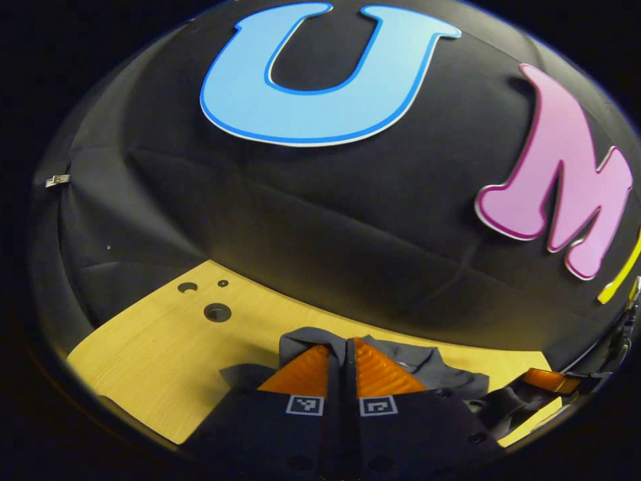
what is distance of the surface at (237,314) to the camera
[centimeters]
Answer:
Estimated at 36.7cm.
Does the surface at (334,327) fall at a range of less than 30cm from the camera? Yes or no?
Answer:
no
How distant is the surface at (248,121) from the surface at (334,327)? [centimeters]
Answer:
That's roughly 41.4cm.
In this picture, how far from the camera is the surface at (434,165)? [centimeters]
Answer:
18.5cm, roughly.
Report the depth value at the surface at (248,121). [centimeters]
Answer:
Maybe 21.5cm.
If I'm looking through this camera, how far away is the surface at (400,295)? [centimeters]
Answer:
29.5cm.
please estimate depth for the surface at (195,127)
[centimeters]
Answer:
About 24.9cm.
